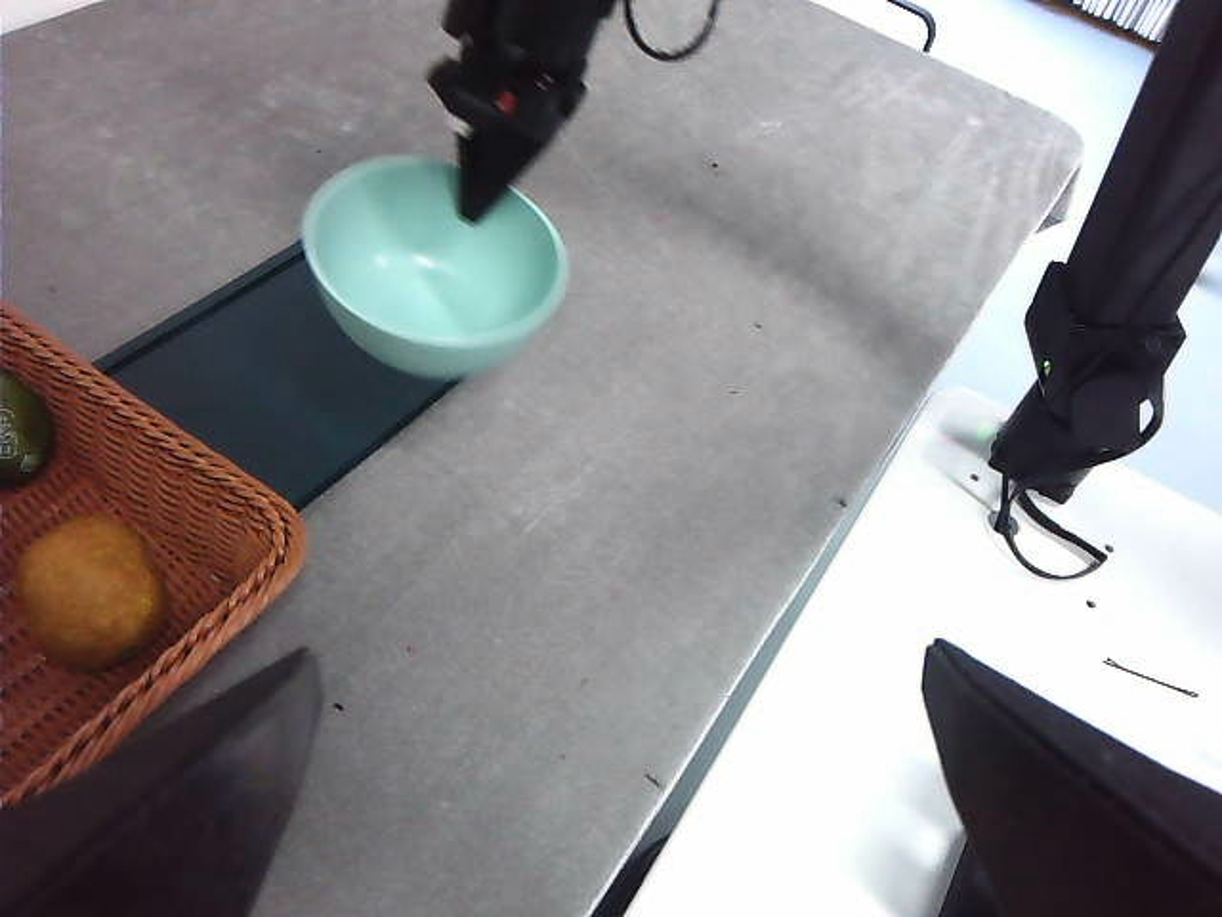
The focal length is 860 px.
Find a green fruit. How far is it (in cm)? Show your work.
Location: (27, 430)
Edges: (26, 388), (26, 480)
Size in pixels = 480 - 388 = 92 px
Physical size: about 4.7 cm
Depth = focal length * physical size / size in pixels = 860 * 4.7 / 92 = 43.9 cm
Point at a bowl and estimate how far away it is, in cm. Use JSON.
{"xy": [440, 295], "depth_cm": 55.5}
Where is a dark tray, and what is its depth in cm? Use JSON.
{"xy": [252, 367], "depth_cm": 54.2}
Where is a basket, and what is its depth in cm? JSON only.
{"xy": [226, 543], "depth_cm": 43.7}
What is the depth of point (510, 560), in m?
0.490
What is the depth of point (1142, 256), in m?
0.448
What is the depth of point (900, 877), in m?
0.416
